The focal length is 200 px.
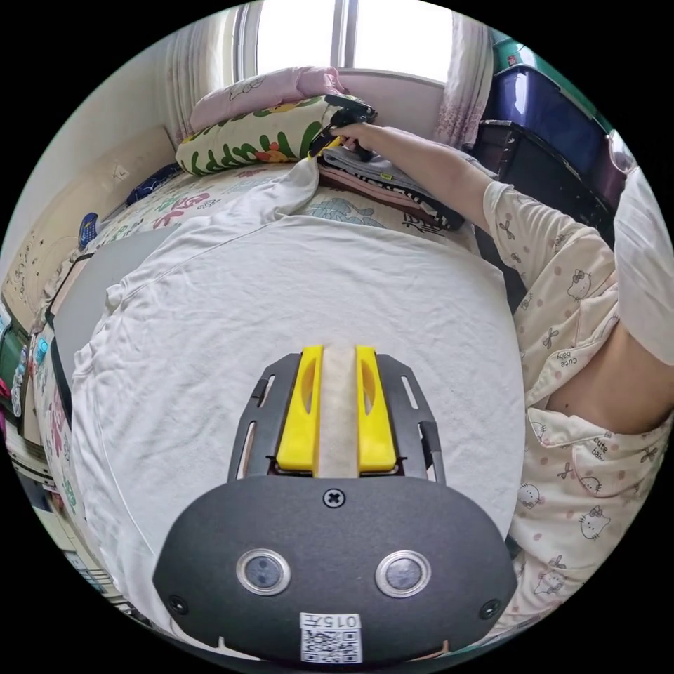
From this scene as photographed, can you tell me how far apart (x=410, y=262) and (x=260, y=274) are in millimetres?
279

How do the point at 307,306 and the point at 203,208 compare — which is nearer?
the point at 307,306

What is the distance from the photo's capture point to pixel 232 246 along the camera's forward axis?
0.359 m

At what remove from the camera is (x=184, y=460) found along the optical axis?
0.177 metres

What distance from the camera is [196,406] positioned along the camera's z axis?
210mm

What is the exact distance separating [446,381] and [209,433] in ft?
1.036

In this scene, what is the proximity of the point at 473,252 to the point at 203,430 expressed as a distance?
700 mm

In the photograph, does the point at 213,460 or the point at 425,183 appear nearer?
the point at 213,460

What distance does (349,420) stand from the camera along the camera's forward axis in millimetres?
222

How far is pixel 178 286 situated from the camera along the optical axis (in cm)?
30.6

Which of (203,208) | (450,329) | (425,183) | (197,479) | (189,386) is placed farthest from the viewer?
(203,208)

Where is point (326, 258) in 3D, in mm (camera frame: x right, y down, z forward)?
(-27, -153, 339)

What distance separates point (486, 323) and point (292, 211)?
20.74 inches

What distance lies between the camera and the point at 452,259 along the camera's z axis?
14.25 inches

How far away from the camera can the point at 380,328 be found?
0.277 meters

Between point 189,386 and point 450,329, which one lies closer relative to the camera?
point 189,386

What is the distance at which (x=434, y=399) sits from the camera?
0.231 m

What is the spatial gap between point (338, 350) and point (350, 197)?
1.781 ft

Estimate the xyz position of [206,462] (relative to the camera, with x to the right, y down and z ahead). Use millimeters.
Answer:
(-164, 146, 181)

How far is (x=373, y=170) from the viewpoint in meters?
0.462

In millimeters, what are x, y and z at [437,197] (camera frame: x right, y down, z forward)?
(260, -392, 406)

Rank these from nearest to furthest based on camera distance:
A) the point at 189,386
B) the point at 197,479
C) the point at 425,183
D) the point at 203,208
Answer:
the point at 197,479, the point at 189,386, the point at 425,183, the point at 203,208

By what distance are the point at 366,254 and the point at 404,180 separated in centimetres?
34.2
